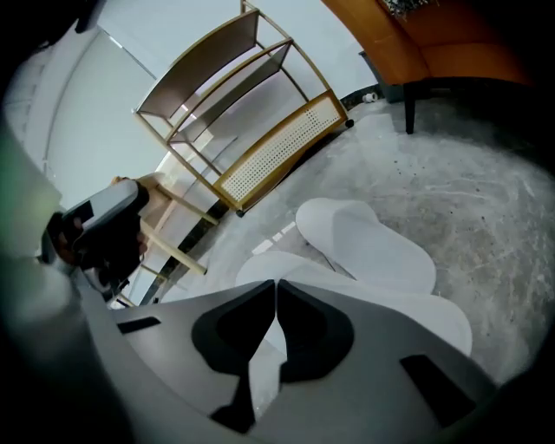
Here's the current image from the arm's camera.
Q1. How far is the spot at pixel (192, 164) from where the picture was taken?
A1. Somewhere near 68.2 cm.

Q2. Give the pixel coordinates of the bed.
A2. I'd need a view that shows the bed, and this one doesn't.

Q3. Point to a wooden shelf rack, then give the depth in cm.
A3. (251, 130), 67.5 cm

Q4. Could you tell me how far apart the spot at pixel (275, 174) and the spot at pixel (205, 265) really are?
A4. It comes to 52.1 cm.

